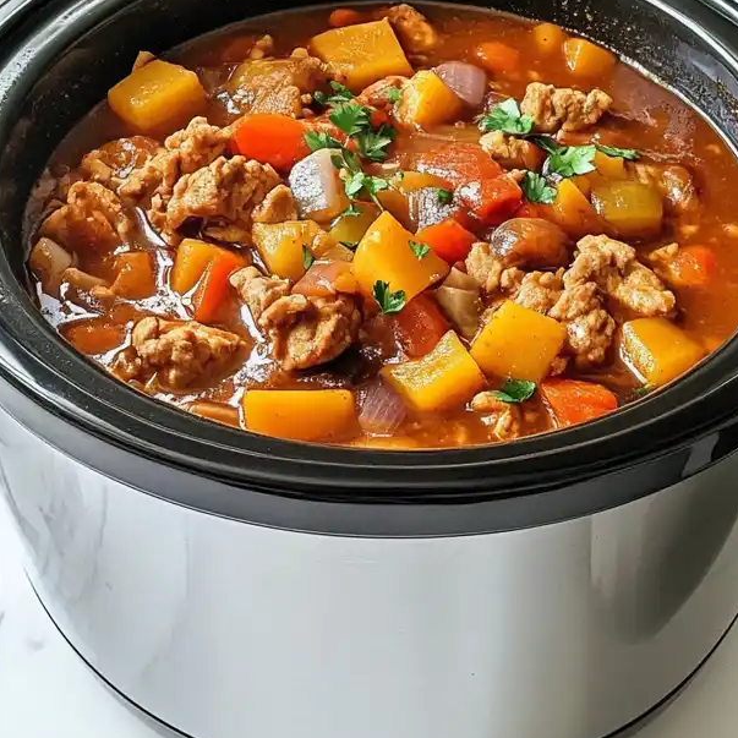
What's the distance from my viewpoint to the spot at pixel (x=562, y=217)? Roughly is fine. About 72cm.
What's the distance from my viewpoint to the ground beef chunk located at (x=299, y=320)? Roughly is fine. About 67cm.
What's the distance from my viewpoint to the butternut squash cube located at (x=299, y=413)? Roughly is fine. About 64cm.
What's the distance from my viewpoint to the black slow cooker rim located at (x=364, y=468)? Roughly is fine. About 57cm.
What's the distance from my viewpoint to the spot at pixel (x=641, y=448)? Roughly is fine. About 58cm.
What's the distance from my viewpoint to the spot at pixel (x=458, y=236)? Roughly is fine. About 70cm.
